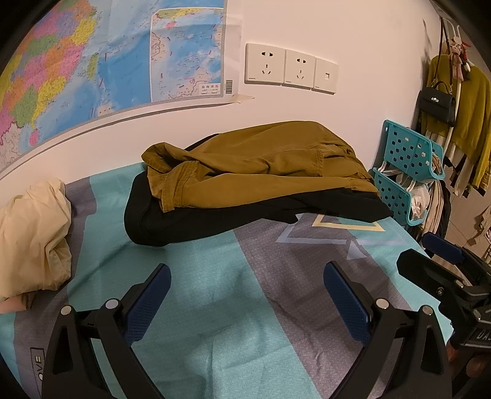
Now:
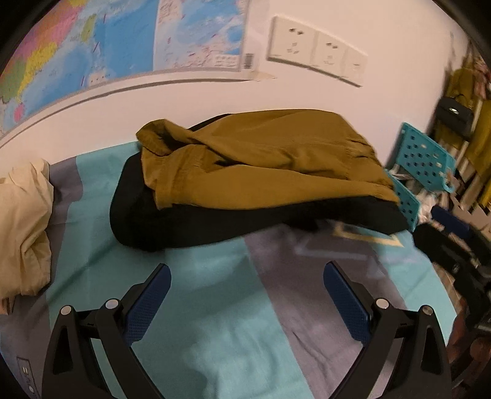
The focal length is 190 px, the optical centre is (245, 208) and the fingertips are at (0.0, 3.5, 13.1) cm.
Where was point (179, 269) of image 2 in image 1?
[182, 258]
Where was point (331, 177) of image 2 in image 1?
[304, 176]
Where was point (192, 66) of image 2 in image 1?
[183, 96]
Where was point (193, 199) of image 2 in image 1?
[191, 203]
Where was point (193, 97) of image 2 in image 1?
[186, 122]
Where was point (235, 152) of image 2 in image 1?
[221, 164]
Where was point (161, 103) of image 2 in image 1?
[160, 129]
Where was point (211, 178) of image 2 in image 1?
[204, 185]
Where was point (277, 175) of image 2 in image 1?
[257, 178]
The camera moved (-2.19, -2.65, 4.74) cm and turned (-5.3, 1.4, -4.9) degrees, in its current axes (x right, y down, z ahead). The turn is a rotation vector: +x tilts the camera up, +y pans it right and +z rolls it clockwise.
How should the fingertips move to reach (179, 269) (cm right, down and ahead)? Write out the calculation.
Same point in image 1: (182, 258)
Lens distortion: small
With the camera's turn undone = (182, 258) rotated by (5.3, -1.4, 4.9) degrees = (175, 234)
Parallax in y = 234 - 269 = -35 px
Pixels from centre = 234 - 208 = 26 px
Depth = (focal length · move down - pixels from centre · move ahead) / parallax = (190 · (-2.65) - 26 · 4.74) / (-35) = (-503.5 - 123.24) / (-35) = -626.74 / (-35) = 17.9 cm
Right of the camera ≈ -6.8 cm
Down from the camera ≈ 6.2 cm
Offset = (right, down, depth) - fingertips = (-6.8, 6.2, 17.9) - (0.0, 3.5, 13.1) = (-6.8, 2.7, 4.8) cm
Between the fingers? no
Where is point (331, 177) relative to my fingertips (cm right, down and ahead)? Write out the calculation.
Same point in image 1: (304, 176)
Lens distortion: too large to triangulate
Depth ≈ 23.1 cm
Right of the camera ≈ 11.4 cm
Down from the camera ≈ -4.0 cm
Offset = (right, down, depth) - fingertips = (11.4, -4.0, 23.1) - (0.0, 3.5, 13.1) = (11.4, -7.5, 10.0) cm
Between the fingers? no
